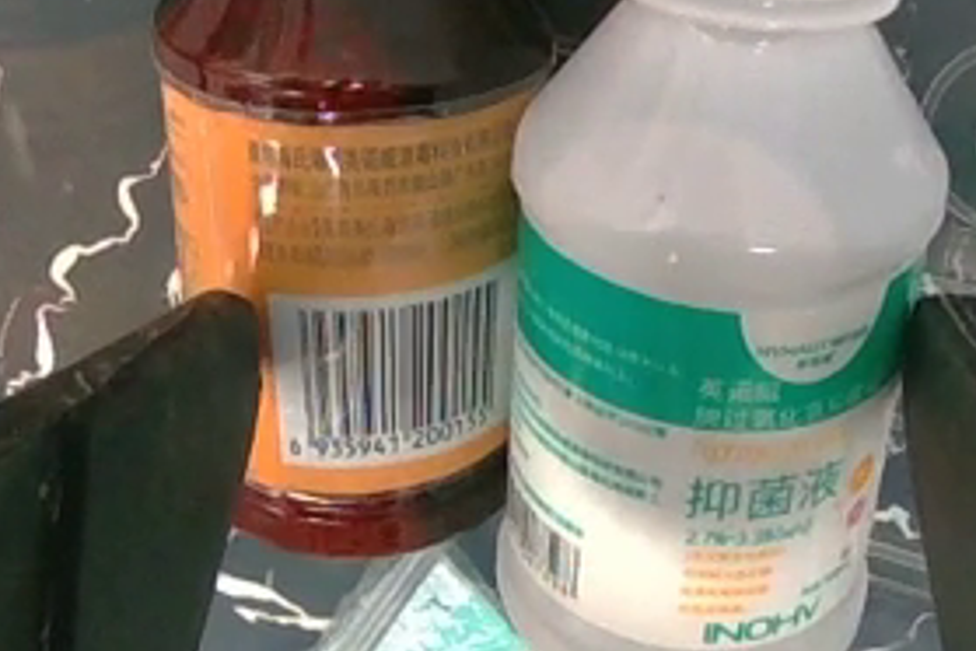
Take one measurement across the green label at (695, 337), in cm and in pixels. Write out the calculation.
Actual span ≈ 3.9 cm
Edge pixels: (518, 313), (896, 365)
Apparent span = √((896 - 518)² + (365 - 313)²) = 382 px
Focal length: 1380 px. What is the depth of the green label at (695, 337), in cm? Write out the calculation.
Distance = focal length × actual span / apparent span = 1380 × 3.9 / 382 = 14.1 cm
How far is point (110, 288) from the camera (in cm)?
22.6
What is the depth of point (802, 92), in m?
0.129
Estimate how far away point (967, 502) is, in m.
0.123
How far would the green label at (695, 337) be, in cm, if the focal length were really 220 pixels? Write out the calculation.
Distance = focal length × actual span / apparent span = 220 × 3.9 / 382 = 2.2 cm
